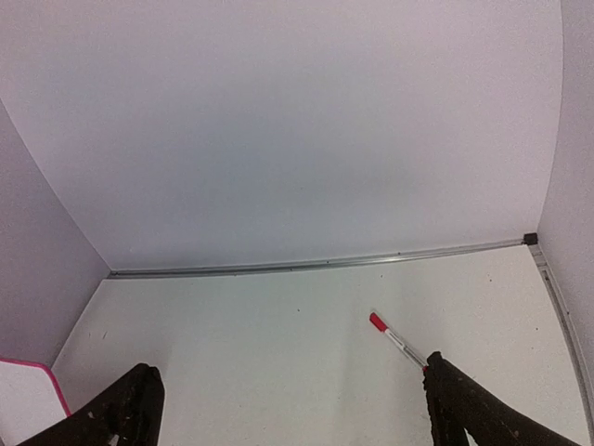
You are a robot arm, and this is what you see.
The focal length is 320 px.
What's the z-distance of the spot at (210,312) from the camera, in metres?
approximately 0.640 metres
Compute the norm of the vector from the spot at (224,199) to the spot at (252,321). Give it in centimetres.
approximately 24.5 centimetres
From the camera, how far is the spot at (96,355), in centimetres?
approximately 61.6 centimetres
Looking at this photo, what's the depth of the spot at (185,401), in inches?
approximately 19.0 inches
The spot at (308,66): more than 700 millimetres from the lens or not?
nope
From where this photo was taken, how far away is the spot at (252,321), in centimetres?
approximately 59.2 centimetres
